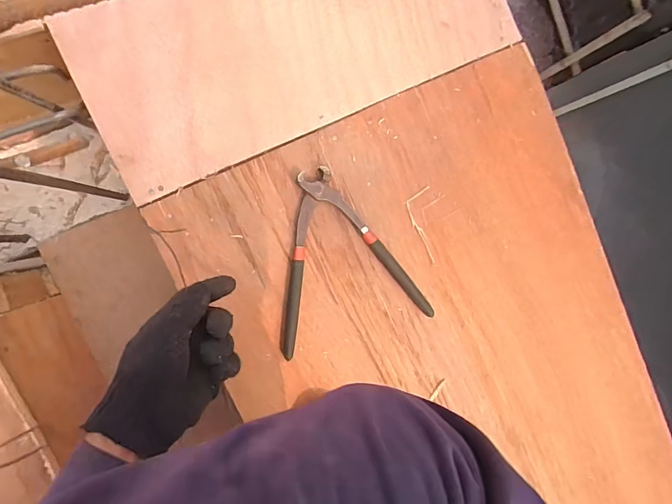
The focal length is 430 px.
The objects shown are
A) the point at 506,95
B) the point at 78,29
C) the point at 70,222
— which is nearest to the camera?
the point at 78,29

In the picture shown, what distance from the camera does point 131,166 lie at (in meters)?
0.479

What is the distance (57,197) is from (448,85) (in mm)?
605

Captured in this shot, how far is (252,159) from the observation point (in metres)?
0.494

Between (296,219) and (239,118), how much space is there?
0.133 metres

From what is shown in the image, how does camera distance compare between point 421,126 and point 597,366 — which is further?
point 597,366

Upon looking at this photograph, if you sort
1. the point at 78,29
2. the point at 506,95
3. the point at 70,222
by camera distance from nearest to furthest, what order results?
the point at 78,29, the point at 506,95, the point at 70,222

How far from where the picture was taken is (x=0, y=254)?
65.5 centimetres

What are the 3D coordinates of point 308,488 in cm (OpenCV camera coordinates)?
(-0.8, 7.0, 12.6)

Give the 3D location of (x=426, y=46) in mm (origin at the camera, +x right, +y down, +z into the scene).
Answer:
(111, -253, 524)

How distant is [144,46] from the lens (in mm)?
474

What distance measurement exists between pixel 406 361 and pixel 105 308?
0.474 metres

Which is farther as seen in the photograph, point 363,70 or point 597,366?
point 597,366

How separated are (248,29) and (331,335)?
369 millimetres

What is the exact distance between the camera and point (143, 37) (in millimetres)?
473

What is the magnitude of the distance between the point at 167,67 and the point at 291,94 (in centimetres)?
14.0

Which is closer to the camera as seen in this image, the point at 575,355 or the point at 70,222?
the point at 575,355

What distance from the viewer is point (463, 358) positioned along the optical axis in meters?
0.547

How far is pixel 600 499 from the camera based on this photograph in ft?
1.942

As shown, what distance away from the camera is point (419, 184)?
0.521 m

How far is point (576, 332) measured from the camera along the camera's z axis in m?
0.566

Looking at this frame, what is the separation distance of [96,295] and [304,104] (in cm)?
44.9

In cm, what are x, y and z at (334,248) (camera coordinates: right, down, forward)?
(-0.1, -0.4, 51.4)
